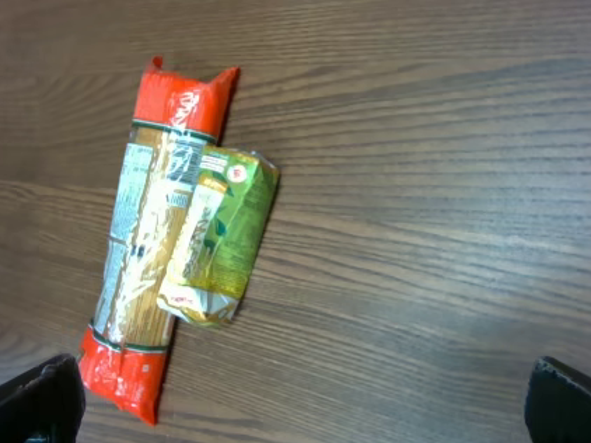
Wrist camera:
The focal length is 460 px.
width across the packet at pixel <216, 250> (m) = 0.06
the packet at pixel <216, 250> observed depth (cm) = 34
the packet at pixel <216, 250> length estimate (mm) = 131
